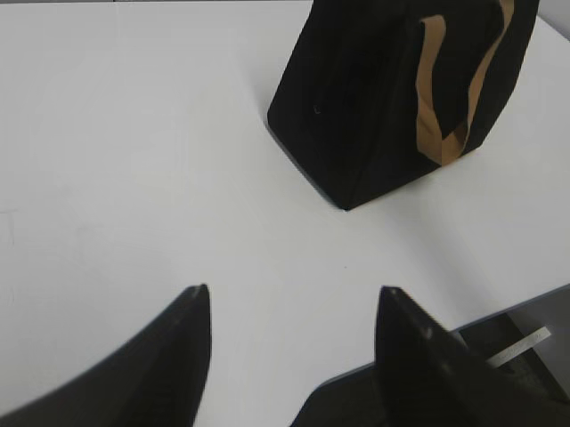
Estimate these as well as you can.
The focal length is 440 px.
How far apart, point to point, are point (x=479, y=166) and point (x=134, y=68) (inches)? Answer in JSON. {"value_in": 18.4}
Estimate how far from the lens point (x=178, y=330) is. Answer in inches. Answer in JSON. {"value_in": 3.6}
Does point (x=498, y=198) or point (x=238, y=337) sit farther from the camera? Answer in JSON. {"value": "point (x=498, y=198)"}
